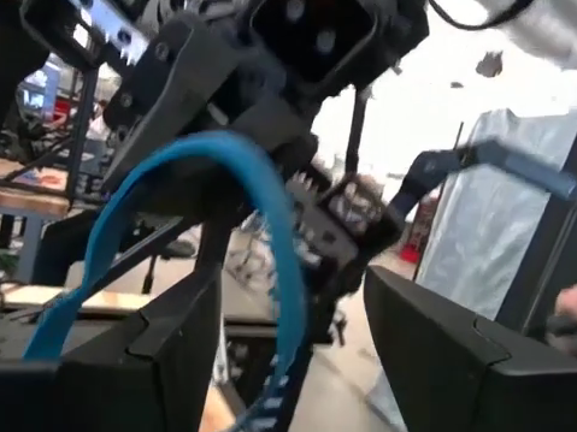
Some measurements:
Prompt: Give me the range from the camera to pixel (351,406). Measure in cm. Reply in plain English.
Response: The distance from the camera to pixel (351,406) is 218.9 centimeters.

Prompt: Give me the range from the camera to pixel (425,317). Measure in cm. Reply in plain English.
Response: The distance from the camera to pixel (425,317) is 7.5 centimeters.

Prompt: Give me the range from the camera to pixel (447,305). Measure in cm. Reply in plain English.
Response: The distance from the camera to pixel (447,305) is 8.1 centimeters.

